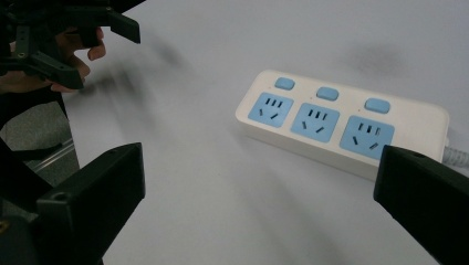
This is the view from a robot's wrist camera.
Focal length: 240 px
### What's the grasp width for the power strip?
Approximately 7.2 centimeters

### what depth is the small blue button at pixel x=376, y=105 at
Approximately 19.4 centimeters

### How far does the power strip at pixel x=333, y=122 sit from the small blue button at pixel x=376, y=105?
Approximately 3.6 centimeters

